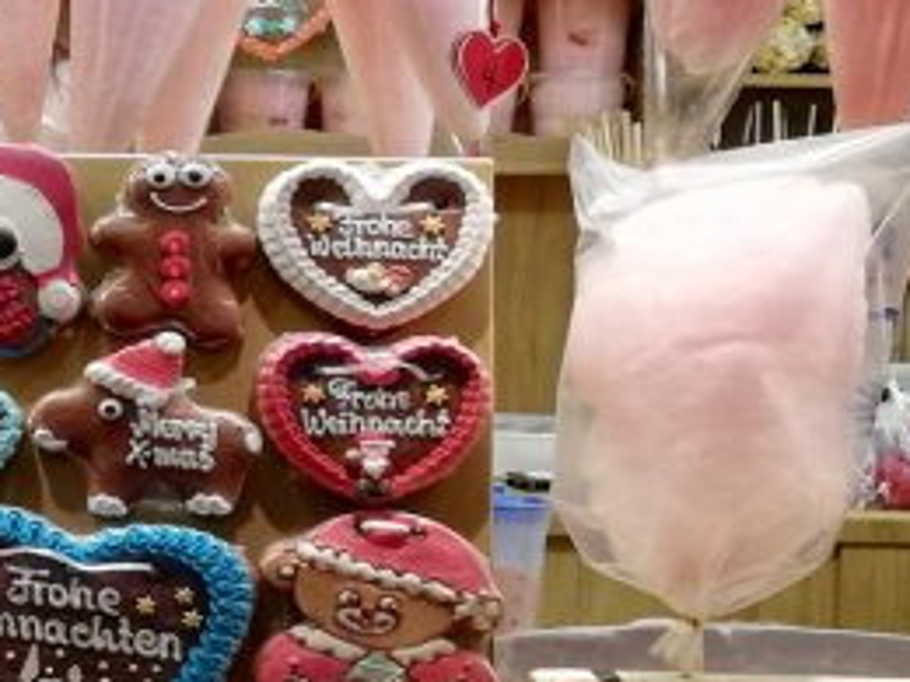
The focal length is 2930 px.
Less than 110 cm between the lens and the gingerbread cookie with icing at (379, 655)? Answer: no
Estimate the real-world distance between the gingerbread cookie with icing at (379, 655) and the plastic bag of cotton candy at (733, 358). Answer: 286 mm
